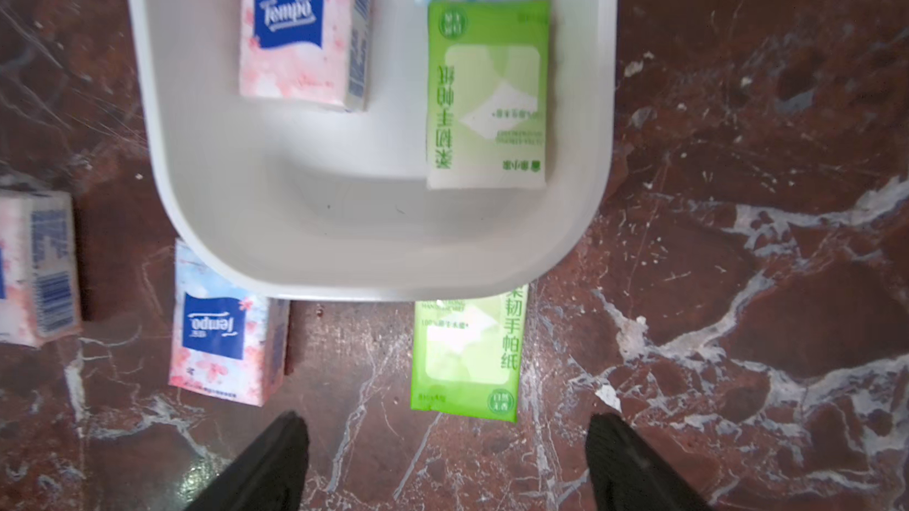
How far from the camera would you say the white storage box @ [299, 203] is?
approx. 19.7cm

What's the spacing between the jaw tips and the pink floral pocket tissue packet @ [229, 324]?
approx. 13.8cm

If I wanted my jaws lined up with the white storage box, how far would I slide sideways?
left 8.0cm

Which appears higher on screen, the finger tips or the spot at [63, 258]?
the spot at [63, 258]

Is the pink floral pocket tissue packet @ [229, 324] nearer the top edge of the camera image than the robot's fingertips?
yes

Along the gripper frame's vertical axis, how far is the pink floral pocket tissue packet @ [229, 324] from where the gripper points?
down 3.9cm

